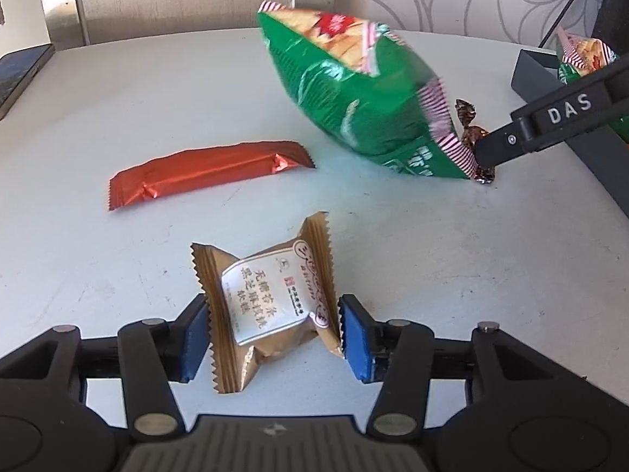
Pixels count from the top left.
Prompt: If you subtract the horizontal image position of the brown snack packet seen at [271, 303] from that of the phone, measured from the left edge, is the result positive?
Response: no

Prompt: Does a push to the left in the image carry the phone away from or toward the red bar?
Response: away from

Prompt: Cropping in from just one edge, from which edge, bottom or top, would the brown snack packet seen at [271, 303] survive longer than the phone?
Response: top

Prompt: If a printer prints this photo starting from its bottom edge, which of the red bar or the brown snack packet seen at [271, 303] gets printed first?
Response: the brown snack packet

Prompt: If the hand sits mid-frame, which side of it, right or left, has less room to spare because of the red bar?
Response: left

